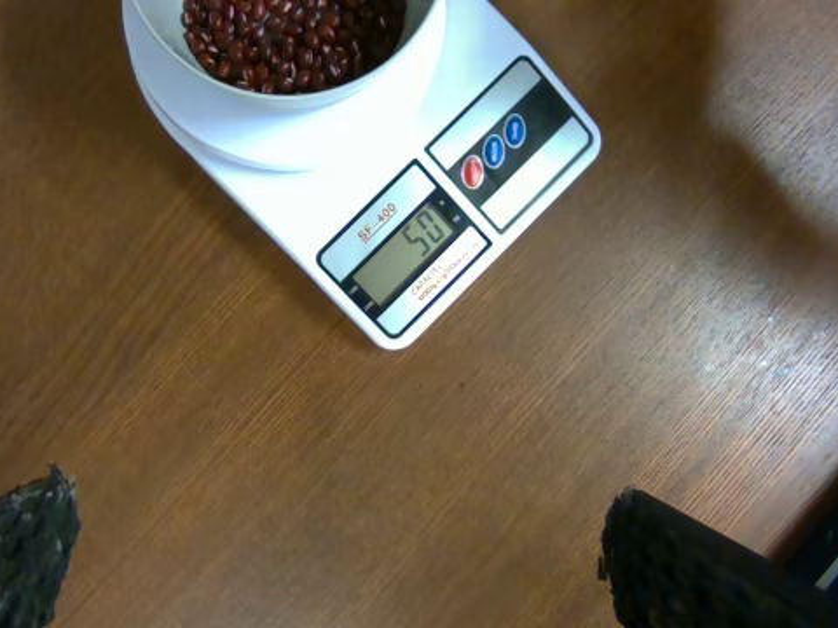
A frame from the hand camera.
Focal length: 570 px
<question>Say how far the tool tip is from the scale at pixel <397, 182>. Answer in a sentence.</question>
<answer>From the fingertips, the distance to the scale at pixel <397, 182> comes to 8 inches.</answer>
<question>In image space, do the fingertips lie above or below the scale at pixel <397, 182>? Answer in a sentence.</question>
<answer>The fingertips appear below the scale at pixel <397, 182> in the shot.</answer>
